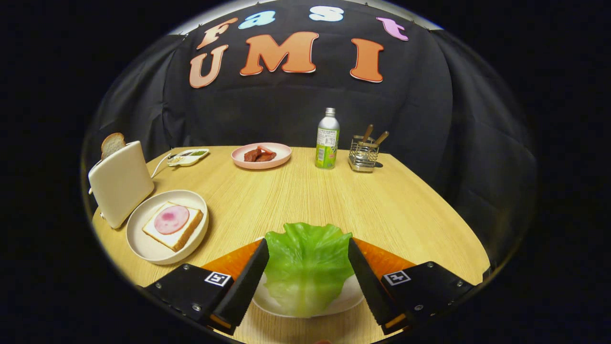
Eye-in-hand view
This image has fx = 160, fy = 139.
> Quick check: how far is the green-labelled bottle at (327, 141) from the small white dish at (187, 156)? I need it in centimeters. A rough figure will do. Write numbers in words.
Fifty-four centimetres
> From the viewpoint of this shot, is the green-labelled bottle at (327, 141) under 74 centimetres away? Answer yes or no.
Yes
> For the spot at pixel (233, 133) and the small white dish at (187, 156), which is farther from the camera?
The spot at pixel (233, 133)
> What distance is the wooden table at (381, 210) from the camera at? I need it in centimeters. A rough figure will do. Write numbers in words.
Thirty centimetres
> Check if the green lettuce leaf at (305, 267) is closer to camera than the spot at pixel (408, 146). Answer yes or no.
Yes
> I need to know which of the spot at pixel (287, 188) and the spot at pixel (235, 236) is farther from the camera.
The spot at pixel (287, 188)
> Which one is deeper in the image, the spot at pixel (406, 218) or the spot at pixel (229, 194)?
The spot at pixel (229, 194)
